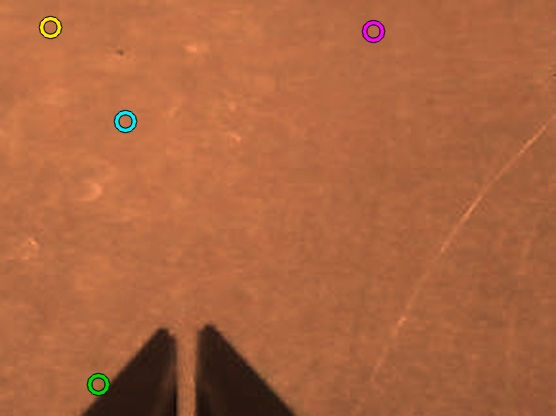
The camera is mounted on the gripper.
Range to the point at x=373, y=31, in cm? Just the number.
48.3
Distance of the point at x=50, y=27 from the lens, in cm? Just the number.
46.3
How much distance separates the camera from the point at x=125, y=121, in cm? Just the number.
39.2
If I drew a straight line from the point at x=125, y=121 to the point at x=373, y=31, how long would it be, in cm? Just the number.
16.4
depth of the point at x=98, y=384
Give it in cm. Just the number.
26.8
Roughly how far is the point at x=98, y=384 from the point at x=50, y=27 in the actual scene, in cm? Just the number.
25.9
